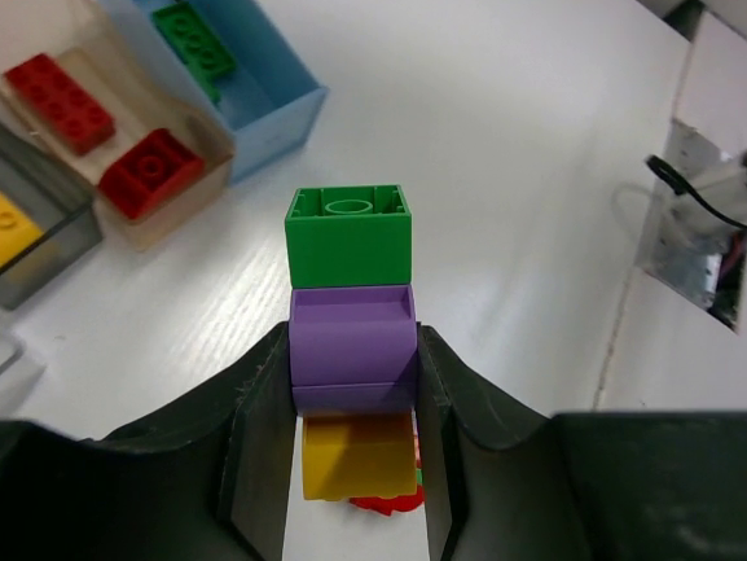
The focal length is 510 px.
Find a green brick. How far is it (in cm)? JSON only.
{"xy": [194, 40], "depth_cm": 38.7}
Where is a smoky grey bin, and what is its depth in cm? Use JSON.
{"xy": [52, 255], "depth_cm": 29.1}
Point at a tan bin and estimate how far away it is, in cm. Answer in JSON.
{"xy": [168, 214], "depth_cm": 31.6}
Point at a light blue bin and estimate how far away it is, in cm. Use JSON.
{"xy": [278, 125], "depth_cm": 33.7}
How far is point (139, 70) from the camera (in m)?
0.34
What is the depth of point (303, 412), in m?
0.13
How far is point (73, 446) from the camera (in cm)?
4.0
